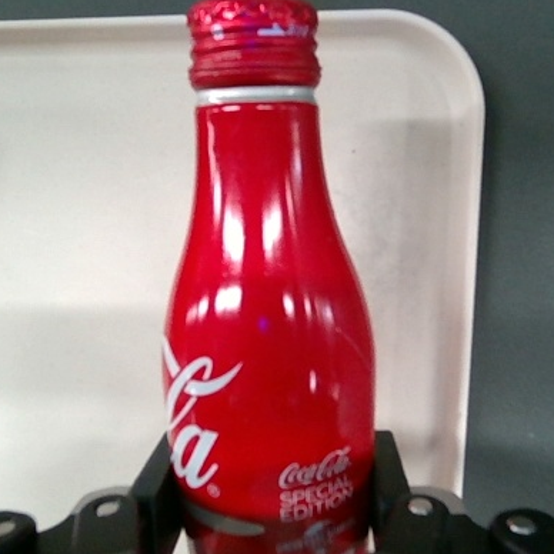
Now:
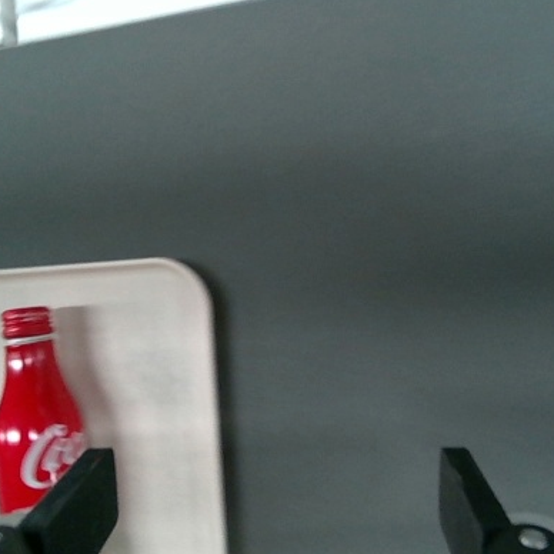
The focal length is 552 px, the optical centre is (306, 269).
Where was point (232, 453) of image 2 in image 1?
[479, 386]
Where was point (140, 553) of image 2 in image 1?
hidden
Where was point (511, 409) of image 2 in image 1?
out of view
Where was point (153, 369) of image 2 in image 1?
[346, 221]
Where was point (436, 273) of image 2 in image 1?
out of view
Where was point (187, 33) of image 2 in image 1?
out of view
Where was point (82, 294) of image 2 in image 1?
hidden
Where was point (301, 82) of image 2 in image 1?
out of view
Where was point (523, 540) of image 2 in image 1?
on the gripper
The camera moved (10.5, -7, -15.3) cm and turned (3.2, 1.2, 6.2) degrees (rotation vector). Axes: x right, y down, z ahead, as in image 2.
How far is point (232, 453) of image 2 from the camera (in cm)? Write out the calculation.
In image 1: (479, 386)
Lens distortion: small
Without the rotation = (479, 386) rotated by (-3.2, -1.2, -6.2) degrees = (482, 399)
Parallax in x = 482 − 232 = 250 px
Pixels from centre = 482 − 306 = 176 px
Depth = (focal length × move right − pixels from centre × move ahead) / parallax = (552 × 10.5 − 176 × (-15.3)) / 250 = (5796 − (-2692.8)) / 250 = 8488.8 / 250 = 34.0 cm
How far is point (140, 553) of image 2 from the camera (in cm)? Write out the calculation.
In image 1: hidden, so can't triangulate
Depth by eye ≈ 34.2 cm
